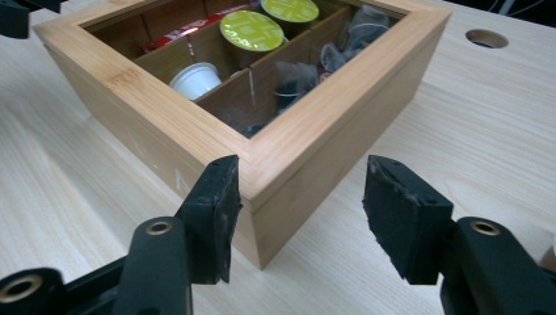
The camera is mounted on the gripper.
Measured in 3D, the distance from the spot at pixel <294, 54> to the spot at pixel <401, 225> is 17.9 cm.
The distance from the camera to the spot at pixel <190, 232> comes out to 7.0 cm.
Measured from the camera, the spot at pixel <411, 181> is 7.9 cm away.
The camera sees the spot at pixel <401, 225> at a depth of 7.6 cm.
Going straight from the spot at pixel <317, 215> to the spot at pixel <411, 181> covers 13.2 cm.
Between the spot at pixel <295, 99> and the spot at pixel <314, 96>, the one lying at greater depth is the spot at pixel <295, 99>.
